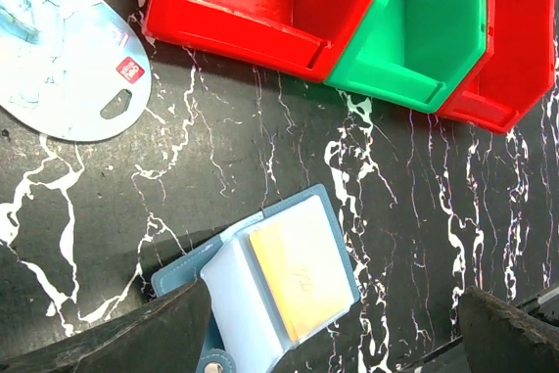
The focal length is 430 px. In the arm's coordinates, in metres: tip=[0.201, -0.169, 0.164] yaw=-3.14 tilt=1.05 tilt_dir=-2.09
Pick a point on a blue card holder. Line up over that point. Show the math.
Blue card holder: pixel (257, 359)
Going straight down, the gripper lands at: (183, 263)
Offset right in the picture ≈ 0.045 m
Offset up in the picture ≈ -0.065 m
Picture right, in the arm's axes = (cos(yaw), sin(yaw)) = (cos(-3.14), sin(-3.14)) = (-1.000, -0.002)
Picture up, in the arm's axes = (-sin(yaw), cos(yaw)) = (0.002, -1.000)
Move = offset right · picture right + offset up · picture up = 0.045 · (-1.000, -0.002) + (-0.065) · (0.002, -1.000) = (-0.045, 0.065) m
Goal = tip + move = (0.201, -0.169) + (-0.045, 0.065) = (0.156, -0.104) m
Length of the move = √((-0.045)² + 0.065²) = 0.079 m
Lined up already (within 0.02 m)? 0.079 ≥ 0.02, so no
